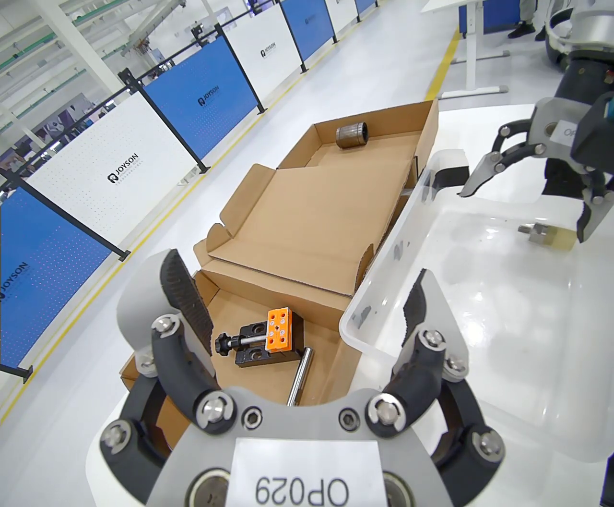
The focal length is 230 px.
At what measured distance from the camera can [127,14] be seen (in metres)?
2.785

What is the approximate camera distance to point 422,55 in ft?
8.612

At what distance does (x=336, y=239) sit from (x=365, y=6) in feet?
24.037

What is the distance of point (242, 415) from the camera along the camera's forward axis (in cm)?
6.2

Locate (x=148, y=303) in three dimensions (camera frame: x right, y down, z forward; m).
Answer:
(-0.056, 0.017, 0.086)

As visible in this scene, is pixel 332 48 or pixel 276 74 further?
pixel 332 48

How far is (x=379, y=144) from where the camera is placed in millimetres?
556

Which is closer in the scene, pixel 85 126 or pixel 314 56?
pixel 85 126

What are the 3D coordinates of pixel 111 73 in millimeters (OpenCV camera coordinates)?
(-1896, -1880, 2177)

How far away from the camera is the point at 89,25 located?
2.505m

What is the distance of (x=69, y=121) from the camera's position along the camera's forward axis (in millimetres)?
2525

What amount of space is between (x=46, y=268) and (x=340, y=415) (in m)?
2.920

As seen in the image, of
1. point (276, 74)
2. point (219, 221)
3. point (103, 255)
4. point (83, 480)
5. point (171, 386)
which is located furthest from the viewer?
point (276, 74)

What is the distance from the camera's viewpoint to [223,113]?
10.032 ft

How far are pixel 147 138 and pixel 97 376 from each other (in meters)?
2.298

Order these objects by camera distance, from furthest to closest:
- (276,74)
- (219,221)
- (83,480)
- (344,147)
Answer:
(276,74), (219,221), (83,480), (344,147)

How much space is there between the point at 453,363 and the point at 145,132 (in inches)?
124.56

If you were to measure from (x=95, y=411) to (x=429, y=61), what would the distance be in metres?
4.353

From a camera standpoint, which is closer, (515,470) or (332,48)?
(515,470)

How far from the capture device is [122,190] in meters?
2.344

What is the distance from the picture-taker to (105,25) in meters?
2.644

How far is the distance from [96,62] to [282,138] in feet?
6.587

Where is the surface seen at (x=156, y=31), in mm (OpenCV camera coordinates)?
(-2067, -3336, 3134)
